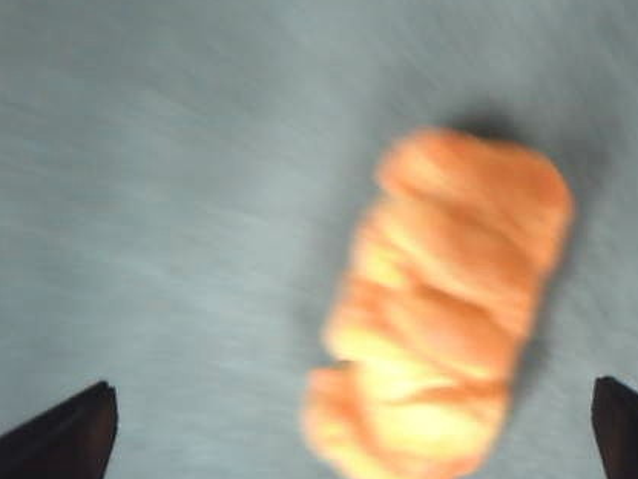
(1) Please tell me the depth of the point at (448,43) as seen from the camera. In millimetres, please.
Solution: About 239 millimetres from the camera.
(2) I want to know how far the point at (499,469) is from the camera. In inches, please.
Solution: That's 9.0 inches.
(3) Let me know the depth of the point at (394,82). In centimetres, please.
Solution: 24.5 centimetres or so.
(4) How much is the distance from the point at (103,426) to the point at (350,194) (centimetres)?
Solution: roughly 14.6 centimetres
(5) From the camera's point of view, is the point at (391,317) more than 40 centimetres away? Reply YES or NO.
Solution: NO
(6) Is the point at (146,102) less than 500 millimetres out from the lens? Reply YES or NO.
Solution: YES
